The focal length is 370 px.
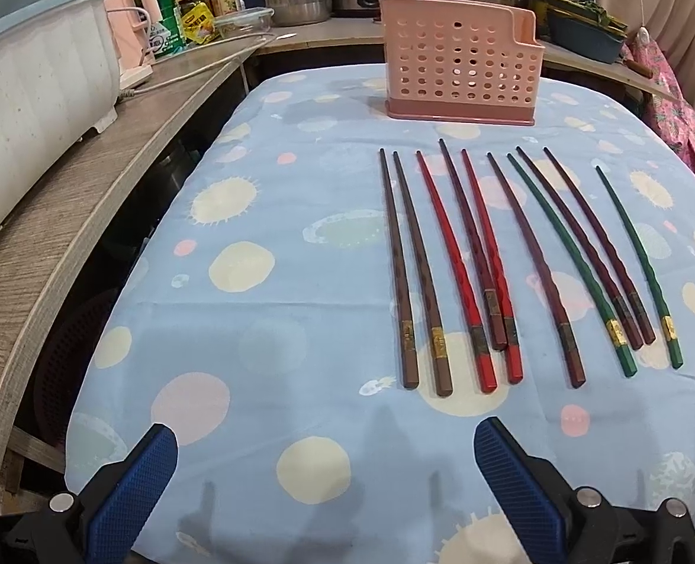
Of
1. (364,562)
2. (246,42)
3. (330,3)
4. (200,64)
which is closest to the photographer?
(364,562)

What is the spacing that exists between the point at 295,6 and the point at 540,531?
41.12 inches

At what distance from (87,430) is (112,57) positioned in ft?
1.277

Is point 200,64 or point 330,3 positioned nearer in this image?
point 200,64

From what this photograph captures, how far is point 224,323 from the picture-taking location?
21.8 centimetres

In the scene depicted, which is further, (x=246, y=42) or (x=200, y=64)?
(x=246, y=42)

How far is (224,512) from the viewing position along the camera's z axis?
0.464 ft

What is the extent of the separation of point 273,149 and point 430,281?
0.231 metres

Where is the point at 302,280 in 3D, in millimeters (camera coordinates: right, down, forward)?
(-29, -1, 236)

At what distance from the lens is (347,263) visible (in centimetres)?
24.4

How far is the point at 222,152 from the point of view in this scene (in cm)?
37.2

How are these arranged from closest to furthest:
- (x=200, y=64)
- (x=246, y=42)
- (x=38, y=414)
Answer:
(x=38, y=414)
(x=200, y=64)
(x=246, y=42)

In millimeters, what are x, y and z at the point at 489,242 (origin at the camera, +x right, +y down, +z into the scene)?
(101, -29, 245)

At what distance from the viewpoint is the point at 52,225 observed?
0.687 feet

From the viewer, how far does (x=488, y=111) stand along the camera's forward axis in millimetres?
373

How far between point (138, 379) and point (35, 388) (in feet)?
1.251

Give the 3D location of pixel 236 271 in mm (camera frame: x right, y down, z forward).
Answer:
(-77, -8, 247)

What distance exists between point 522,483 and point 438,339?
0.124 meters

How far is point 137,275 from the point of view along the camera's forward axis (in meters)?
0.255

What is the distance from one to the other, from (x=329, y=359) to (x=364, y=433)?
4.7 centimetres

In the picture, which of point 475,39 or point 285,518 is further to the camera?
point 475,39

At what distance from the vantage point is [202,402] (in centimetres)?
18.2

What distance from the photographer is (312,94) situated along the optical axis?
46.5 cm
